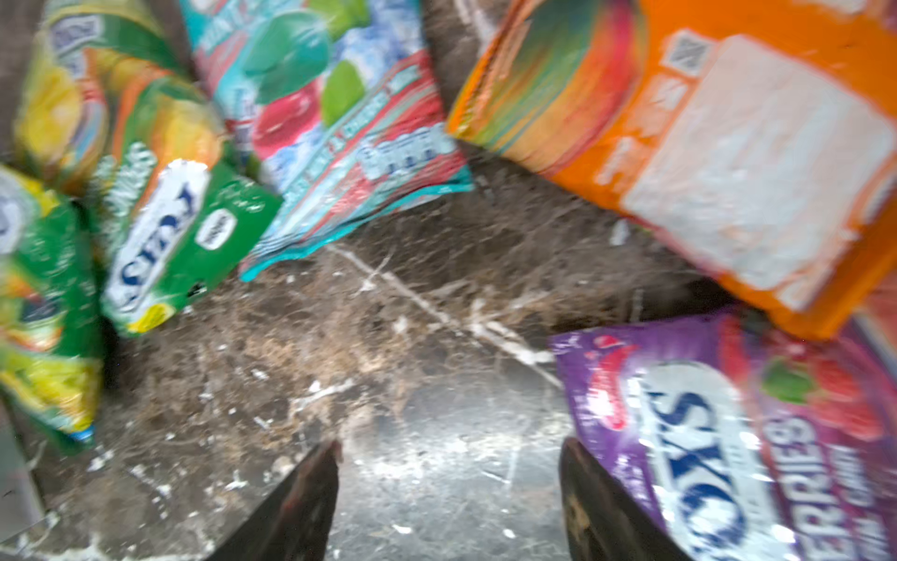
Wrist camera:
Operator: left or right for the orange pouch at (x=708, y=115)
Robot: right
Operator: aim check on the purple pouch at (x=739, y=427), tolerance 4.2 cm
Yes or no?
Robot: no
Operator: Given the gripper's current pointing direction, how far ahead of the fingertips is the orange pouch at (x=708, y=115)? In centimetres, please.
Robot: 5.0 cm
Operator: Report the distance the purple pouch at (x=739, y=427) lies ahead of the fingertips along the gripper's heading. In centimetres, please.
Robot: 1.2 cm
